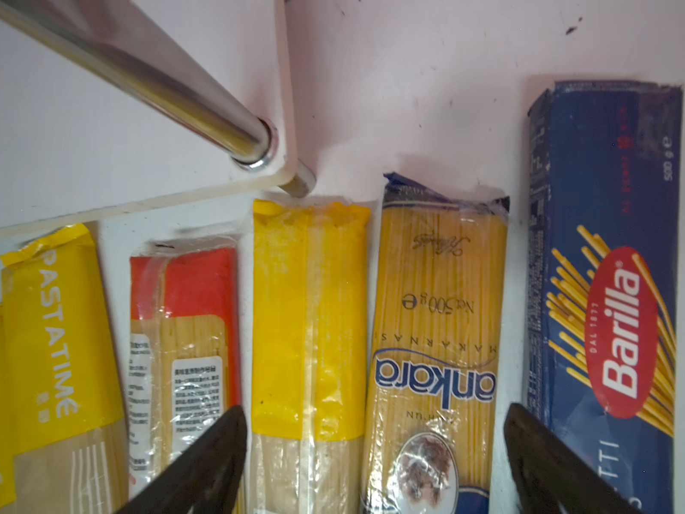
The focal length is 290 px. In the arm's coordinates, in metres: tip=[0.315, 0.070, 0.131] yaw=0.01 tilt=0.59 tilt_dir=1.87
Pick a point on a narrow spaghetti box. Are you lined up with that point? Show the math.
Narrow spaghetti box: pixel (606, 129)
Where the gripper would land: (394, 353)
Gap right in the picture ≈ 0.123 m
Gap up in the picture ≈ 0.123 m
Picture right, in the arm's axes = (cos(yaw), sin(yaw)) = (cos(0.01), sin(0.01)) = (1.000, 0.010)
Picture up, in the arm's axes = (-sin(yaw), cos(yaw)) = (-0.010, 1.000)
Move = gap right · picture right + gap up · picture up = 0.123 · (1.000, 0.010) + 0.123 · (-0.010, 1.000) = (0.122, 0.124) m
Target = tip + move = (0.315, 0.070) + (0.122, 0.124) = (0.437, 0.194) m
Distance to move = √(0.122² + 0.124²) = 0.174 m
Lined up (within 0.02 m)? 0.174 ≥ 0.02, so no
